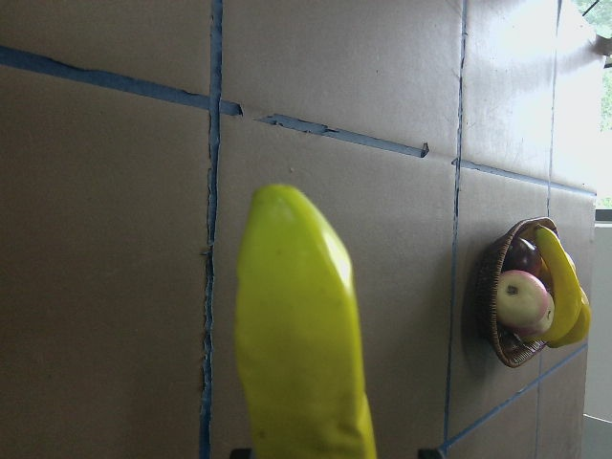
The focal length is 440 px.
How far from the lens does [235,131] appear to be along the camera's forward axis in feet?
1.136

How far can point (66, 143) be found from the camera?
0.261 metres

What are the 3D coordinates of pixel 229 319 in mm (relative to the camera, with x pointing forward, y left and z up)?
(350, 60, -69)

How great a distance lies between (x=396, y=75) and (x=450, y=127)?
13.7cm

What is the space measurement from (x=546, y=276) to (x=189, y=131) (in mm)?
620

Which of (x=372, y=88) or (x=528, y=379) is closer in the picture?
(x=372, y=88)

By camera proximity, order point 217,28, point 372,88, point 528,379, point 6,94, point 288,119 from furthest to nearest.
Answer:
point 528,379 > point 372,88 > point 288,119 > point 217,28 > point 6,94

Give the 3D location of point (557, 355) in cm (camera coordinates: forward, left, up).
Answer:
(97.9, -55.5, -27.2)

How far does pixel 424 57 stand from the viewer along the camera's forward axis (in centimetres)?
53.7

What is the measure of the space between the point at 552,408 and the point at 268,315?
1052 millimetres

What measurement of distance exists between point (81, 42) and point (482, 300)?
1.893 feet

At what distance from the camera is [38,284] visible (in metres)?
0.254

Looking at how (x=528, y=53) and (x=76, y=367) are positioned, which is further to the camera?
(x=528, y=53)

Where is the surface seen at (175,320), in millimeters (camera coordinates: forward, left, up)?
(317, 93, -63)

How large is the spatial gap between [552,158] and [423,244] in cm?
51.9

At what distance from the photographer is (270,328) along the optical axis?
0.456 ft

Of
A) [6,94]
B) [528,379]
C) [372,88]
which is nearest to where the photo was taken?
[6,94]

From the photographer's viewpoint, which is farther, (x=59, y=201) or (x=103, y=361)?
(x=103, y=361)

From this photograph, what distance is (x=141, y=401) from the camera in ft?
0.988

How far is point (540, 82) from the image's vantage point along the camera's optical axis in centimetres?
83.4

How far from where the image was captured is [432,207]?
0.568m

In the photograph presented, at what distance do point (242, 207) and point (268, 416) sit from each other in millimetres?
224

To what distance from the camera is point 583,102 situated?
1048 millimetres
